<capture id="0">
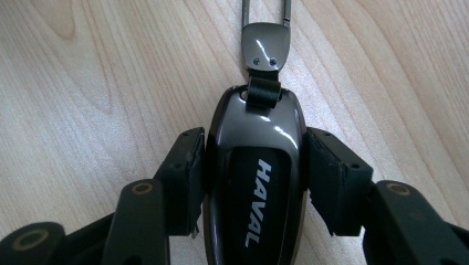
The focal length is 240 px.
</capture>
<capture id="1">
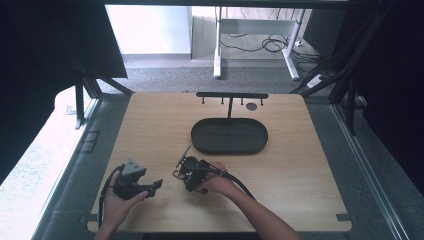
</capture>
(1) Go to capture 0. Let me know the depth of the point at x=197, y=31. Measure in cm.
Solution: 11.0 centimetres
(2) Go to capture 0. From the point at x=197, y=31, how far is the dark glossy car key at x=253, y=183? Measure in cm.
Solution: 7.3 centimetres
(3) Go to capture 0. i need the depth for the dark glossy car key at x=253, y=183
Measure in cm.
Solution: 8.2 centimetres
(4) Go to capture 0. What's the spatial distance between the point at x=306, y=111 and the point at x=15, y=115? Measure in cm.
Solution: 13.7 centimetres
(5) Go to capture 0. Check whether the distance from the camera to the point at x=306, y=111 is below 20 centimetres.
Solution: Yep
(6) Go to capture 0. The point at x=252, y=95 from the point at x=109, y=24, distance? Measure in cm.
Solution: 8.2 centimetres
